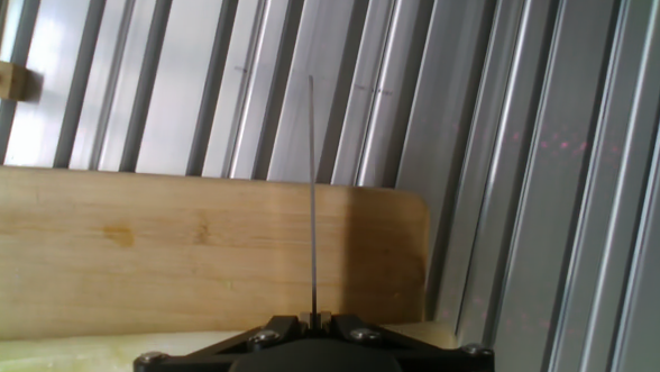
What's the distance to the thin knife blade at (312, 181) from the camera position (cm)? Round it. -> 31 centimeters
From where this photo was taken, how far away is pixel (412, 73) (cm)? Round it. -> 31 centimeters
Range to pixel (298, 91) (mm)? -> 312 millimeters
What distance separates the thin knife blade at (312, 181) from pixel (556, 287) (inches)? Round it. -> 6 inches
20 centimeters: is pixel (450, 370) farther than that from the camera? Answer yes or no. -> no
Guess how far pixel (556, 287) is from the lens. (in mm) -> 315 millimeters
